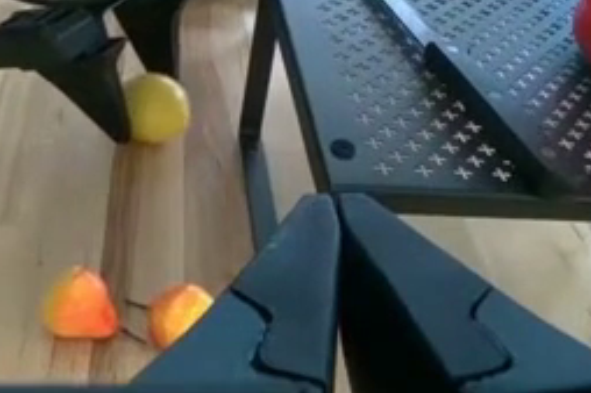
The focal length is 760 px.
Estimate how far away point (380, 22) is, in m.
0.39
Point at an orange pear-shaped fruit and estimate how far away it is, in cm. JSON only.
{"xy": [80, 315], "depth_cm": 34.7}
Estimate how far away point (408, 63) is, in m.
0.35
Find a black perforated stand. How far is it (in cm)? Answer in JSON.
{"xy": [401, 147], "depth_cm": 29.7}
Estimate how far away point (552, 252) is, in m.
0.47
